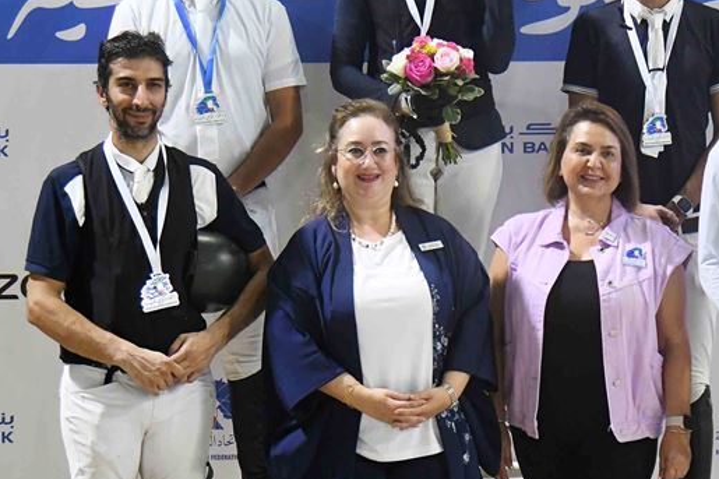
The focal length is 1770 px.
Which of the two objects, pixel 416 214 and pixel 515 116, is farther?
pixel 515 116

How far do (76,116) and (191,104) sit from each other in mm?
632

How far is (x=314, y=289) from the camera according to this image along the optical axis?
14.6ft

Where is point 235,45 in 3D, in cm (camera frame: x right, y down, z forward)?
(-35, -56, 510)

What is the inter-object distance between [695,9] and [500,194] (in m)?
0.88

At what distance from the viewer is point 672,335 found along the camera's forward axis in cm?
450

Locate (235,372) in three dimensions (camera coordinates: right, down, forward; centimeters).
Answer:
(-34, 37, 499)

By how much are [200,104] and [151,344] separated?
0.89 metres

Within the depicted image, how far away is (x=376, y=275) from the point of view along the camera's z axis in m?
4.44

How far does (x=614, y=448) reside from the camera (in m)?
4.43

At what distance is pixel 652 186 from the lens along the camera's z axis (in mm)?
4947

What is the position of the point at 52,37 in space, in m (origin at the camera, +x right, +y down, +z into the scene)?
(-0.94, -0.62, 5.53)

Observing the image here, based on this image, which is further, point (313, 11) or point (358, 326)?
point (313, 11)

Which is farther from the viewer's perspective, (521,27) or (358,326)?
(521,27)

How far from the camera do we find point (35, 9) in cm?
552

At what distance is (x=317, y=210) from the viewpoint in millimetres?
4583

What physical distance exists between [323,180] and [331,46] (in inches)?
32.1

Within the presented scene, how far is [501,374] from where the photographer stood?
4606 mm

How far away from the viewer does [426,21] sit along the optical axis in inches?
195

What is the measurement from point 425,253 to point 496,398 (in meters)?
0.46

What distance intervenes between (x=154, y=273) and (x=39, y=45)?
1376mm
